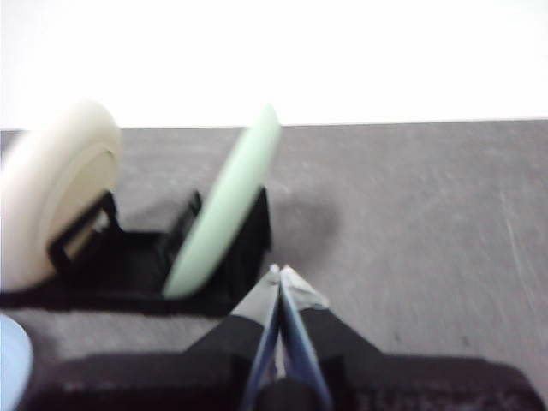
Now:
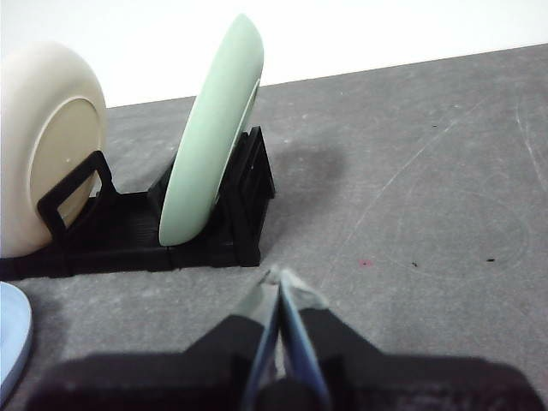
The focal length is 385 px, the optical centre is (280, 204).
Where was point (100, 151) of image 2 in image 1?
[111, 193]
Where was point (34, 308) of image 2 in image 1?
[33, 345]
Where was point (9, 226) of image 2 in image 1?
[20, 266]
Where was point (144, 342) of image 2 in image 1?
hidden
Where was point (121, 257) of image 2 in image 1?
[120, 300]
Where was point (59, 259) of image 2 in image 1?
[61, 295]
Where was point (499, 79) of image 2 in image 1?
[489, 151]
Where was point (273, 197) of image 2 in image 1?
[270, 250]
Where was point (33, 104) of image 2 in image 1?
[59, 156]
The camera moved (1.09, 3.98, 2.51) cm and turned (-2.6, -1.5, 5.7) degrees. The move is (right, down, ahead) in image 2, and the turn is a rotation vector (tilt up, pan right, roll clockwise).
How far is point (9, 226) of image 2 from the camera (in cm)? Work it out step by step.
In image 1: (20, 266)
Lens distortion: small
Without the rotation = (20, 266) rotated by (2.6, 1.5, -5.7) degrees = (43, 272)
Shift in y = 272 - 226 = 46 px
Pixels from centre = 272 - 204 = 68 px
Depth = (focal length × move down - pixels from centre × move ahead) / shift = (385 × 3.98 - 68 × 2.51) / 46 = (1532.3 - 170.68) / 46 = 1361.62 / 46 = 29.6 cm
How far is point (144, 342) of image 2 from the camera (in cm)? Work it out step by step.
In image 1: hidden, so can't triangulate
Depth by eye ≈ 28.1 cm
